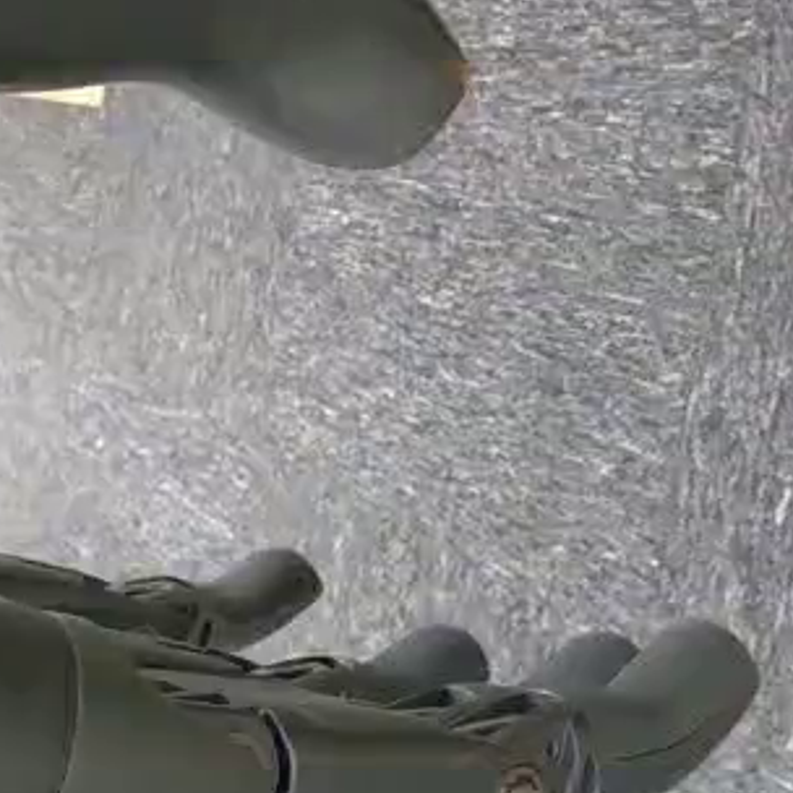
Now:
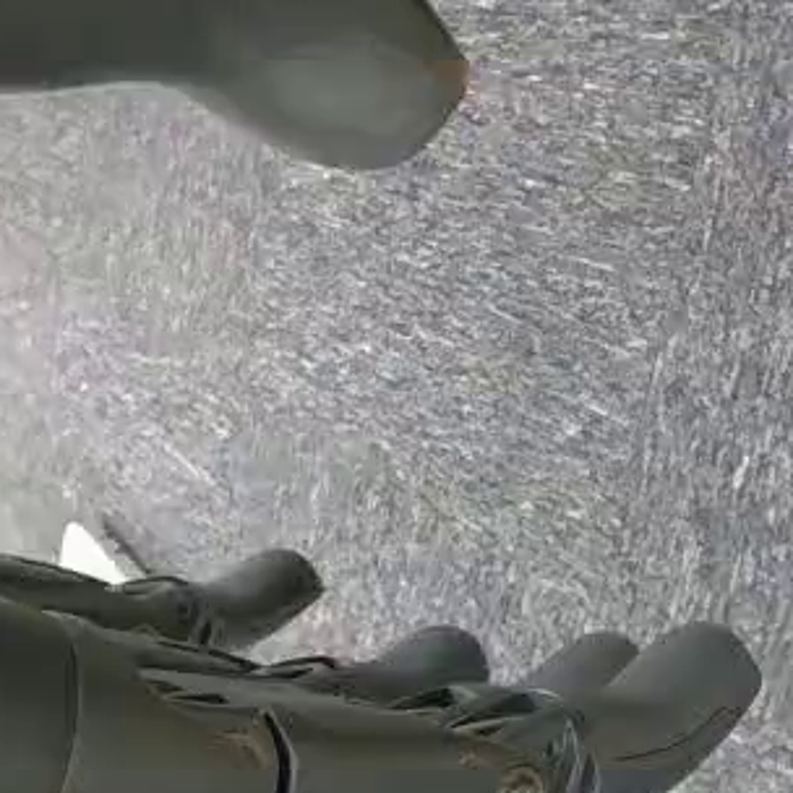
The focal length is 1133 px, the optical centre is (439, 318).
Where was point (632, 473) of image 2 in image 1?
[669, 511]
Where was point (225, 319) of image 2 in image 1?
[244, 368]
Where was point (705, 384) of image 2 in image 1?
[742, 417]
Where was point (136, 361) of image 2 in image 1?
[154, 414]
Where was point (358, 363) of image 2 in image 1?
[381, 408]
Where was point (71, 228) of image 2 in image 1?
[85, 282]
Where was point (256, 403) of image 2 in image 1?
[277, 452]
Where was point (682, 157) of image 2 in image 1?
[710, 187]
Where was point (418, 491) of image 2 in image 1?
[446, 537]
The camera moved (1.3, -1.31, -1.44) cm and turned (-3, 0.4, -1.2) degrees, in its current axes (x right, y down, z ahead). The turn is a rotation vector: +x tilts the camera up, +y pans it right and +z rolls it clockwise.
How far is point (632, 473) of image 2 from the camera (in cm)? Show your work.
In image 1: (669, 511)
Lens distortion: small
Corrected for the turn = (669, 511) rotated by (3, -0.4, 1.2) degrees = (656, 455)
Disparity in x = 656 - 632 = 24 px
Pixels from centre = 656 - 439 = 217 px
Depth = (focal length * move right - pixels from centre * move ahead) / disparity = (1133 * 1.3 - 217 * (-1.44)) / 24 = (1472.9 - (-312.48)) / 24 = 1785.38 / 24 = 74.4 cm
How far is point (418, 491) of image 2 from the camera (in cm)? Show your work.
In image 1: (446, 537)
Lens distortion: small
Corrected for the turn = (446, 537) rotated by (3, -0.4, 1.2) degrees = (434, 476)
Disparity in x = 434 - 418 = 16 px
Pixels from centre = 434 - 439 = -5 px
Depth = (focal length * move right - pixels from centre * move ahead) / disparity = (1133 * 1.3 - (-5) * (-1.44)) / 16 = (1472.9 - 7.2) / 16 = 1465.7 / 16 = 91.6 cm
